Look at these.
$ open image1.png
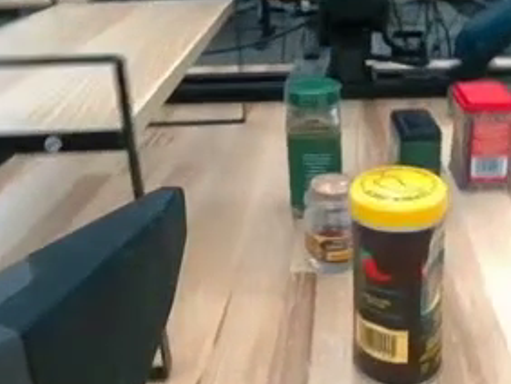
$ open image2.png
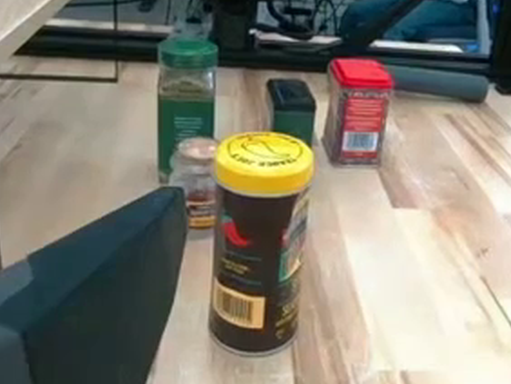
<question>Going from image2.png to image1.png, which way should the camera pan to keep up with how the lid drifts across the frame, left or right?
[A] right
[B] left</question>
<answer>A</answer>
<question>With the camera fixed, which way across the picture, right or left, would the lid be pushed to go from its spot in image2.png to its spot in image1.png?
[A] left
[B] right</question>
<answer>B</answer>
